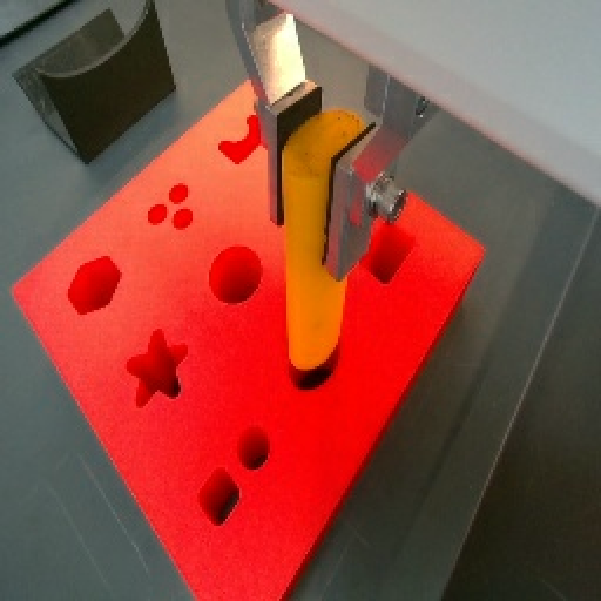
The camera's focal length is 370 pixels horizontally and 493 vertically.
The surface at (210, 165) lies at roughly 28 cm from the camera.
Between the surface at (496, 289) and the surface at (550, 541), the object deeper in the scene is the surface at (496, 289).
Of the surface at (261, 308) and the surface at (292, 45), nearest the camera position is the surface at (292, 45).
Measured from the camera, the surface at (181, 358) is 23 cm away.
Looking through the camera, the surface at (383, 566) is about 21 cm away.
